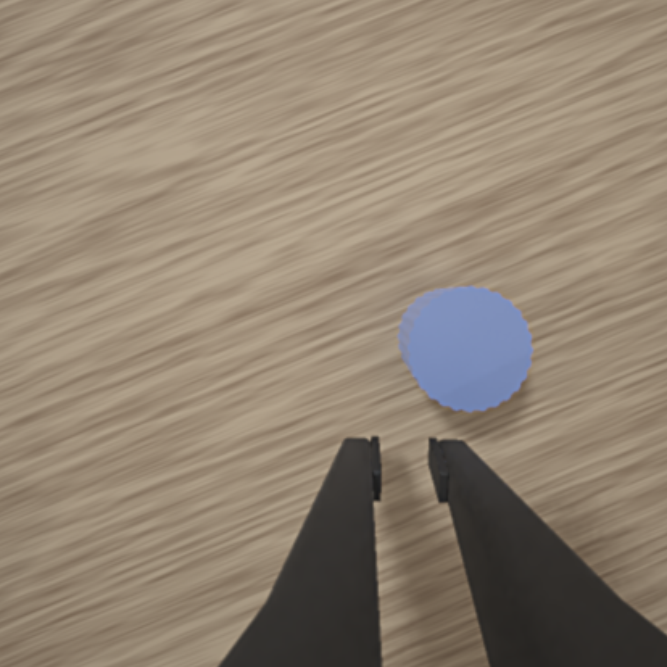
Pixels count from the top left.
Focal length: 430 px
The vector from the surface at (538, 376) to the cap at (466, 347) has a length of 3.7 centimeters.
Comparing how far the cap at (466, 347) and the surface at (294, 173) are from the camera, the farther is the surface at (294, 173).
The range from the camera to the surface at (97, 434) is 12.2 centimeters.
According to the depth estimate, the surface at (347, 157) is 11.1 centimeters from the camera.
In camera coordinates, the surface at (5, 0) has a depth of 11.3 centimeters.
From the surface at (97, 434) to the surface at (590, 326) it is 13.4 centimeters.
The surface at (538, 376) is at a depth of 11.3 centimeters.
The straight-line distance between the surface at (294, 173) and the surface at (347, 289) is 3.4 centimeters.
